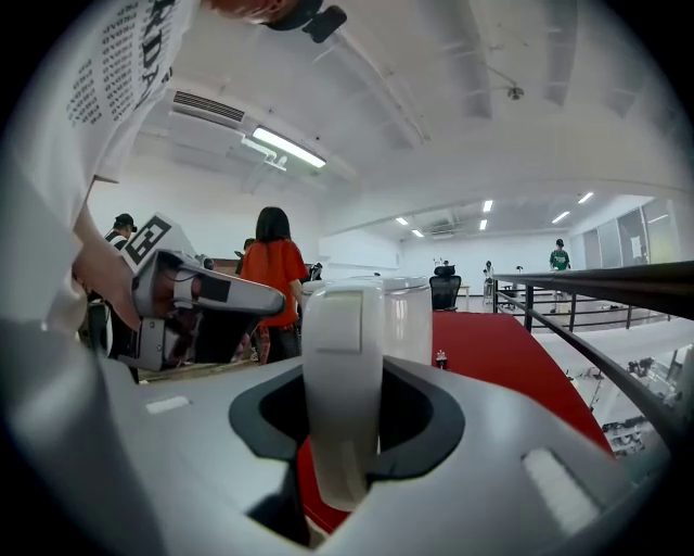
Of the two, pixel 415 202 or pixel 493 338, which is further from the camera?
pixel 415 202

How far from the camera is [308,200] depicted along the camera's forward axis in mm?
3634

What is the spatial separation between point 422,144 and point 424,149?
0.348ft

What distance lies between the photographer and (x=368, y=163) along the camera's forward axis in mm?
2782

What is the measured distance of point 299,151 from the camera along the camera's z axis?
1850mm

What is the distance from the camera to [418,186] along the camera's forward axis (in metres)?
2.31

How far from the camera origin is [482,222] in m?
4.13

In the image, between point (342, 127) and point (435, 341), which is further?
point (342, 127)

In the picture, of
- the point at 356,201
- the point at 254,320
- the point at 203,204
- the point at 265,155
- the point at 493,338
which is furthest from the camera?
the point at 356,201

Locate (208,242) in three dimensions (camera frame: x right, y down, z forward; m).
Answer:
(-2.336, -0.567, 2.201)

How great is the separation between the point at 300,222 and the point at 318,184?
0.93m

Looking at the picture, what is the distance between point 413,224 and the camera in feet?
16.50

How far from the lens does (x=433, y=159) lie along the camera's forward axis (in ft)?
6.87

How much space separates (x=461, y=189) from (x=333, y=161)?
2.12m

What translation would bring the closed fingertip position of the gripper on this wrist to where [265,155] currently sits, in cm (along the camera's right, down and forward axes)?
(-110.0, -165.0, 162.2)

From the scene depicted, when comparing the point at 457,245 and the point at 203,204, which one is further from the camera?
the point at 457,245

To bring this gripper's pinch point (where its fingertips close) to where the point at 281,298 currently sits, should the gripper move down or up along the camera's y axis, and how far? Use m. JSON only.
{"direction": "up", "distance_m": 0.033}

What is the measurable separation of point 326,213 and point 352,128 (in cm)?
192.7

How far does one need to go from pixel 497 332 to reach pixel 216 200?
373.0 centimetres

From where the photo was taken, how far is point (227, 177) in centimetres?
229.6

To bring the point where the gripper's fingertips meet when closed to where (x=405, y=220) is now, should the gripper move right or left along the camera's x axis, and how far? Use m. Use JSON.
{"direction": "right", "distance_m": 1.729}

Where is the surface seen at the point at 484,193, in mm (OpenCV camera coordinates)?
(1862, -1141, 1723)

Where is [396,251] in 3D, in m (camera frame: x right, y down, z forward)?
(1.800, -0.962, 6.020)

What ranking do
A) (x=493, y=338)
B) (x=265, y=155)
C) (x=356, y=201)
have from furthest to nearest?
(x=356, y=201)
(x=265, y=155)
(x=493, y=338)

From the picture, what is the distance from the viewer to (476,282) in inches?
188.52

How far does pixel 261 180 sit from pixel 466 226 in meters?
5.68

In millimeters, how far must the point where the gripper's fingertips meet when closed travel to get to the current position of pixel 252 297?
89
